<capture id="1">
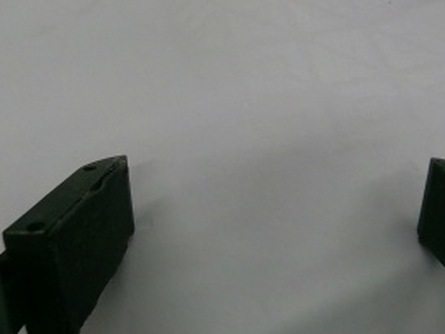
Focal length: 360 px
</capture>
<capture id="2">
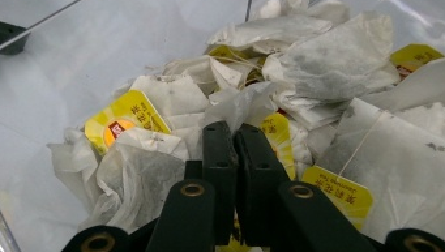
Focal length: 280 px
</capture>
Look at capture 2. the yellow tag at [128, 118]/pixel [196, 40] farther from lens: pixel [196, 40]
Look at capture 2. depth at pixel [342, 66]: 12.6cm
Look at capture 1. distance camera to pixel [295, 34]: 14.2cm
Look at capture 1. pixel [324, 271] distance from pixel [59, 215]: 7.3cm
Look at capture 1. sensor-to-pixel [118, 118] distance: 12.9cm
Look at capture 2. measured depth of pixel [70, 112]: 18.8cm
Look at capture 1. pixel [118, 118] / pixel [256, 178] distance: 5.4cm
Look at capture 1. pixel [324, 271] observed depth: 10.3cm
